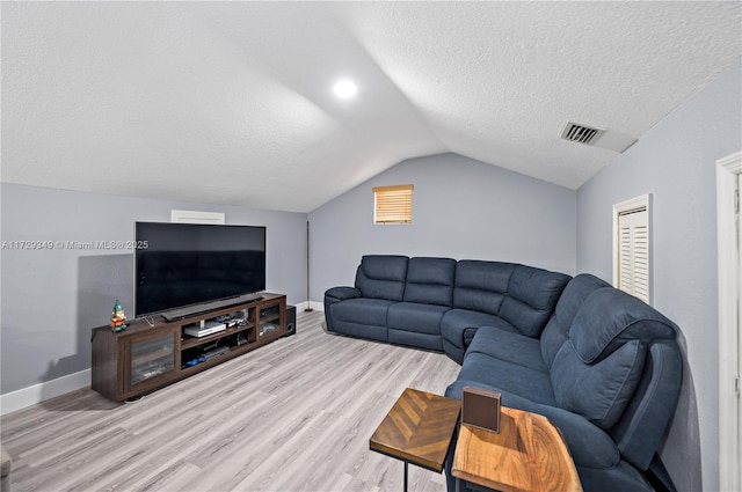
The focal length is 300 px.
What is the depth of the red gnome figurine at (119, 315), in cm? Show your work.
Opposite edges: (117, 299), (117, 332)
Real size ≈ 27.4 cm
Size in pixels = 332 - 299 = 33 px
Distance = focal length × real size / size in pixels = 300 × 27.4 / 33 = 249.1 cm
